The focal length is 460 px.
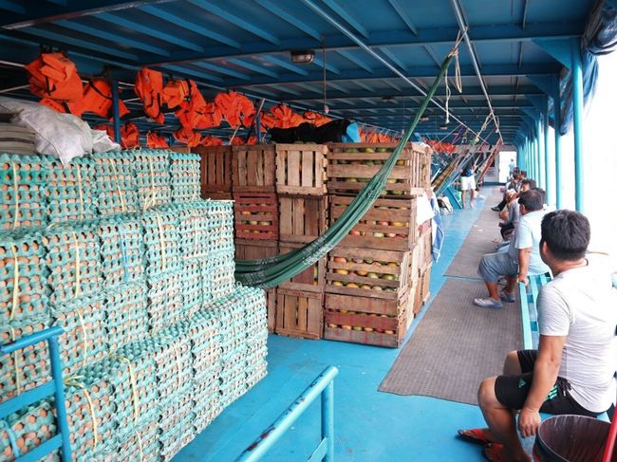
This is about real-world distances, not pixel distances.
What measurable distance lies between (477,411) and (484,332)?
1725mm

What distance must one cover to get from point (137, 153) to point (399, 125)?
691 inches

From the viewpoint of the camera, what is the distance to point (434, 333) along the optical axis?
522cm

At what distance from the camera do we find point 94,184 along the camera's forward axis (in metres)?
2.77

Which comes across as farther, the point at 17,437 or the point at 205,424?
the point at 205,424

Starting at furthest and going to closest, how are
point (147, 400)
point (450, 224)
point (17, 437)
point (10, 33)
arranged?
point (450, 224), point (10, 33), point (147, 400), point (17, 437)

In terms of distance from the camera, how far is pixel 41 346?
217 centimetres

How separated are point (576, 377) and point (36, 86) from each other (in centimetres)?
577

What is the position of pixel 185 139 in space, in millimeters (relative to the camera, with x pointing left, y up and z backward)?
(3098, 2296, -11578)

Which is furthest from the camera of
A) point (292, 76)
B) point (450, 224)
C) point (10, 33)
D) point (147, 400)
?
point (450, 224)

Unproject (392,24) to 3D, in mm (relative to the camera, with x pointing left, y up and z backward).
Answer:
(-1048, 2581, -5730)

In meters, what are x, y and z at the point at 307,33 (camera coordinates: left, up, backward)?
(0.02, 2.61, -6.06)

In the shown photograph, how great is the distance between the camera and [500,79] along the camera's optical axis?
984 centimetres

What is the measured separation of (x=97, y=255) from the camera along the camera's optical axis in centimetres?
260

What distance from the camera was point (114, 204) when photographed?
2.93m

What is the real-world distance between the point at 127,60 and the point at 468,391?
6.65 m

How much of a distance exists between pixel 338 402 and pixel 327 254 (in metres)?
1.74

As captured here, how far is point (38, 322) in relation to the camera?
7.31 feet

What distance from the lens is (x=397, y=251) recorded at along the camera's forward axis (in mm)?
4820

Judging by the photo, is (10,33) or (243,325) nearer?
(243,325)

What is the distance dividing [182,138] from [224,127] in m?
5.25

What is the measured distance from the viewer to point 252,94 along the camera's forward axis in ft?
35.9

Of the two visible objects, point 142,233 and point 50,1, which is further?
point 50,1
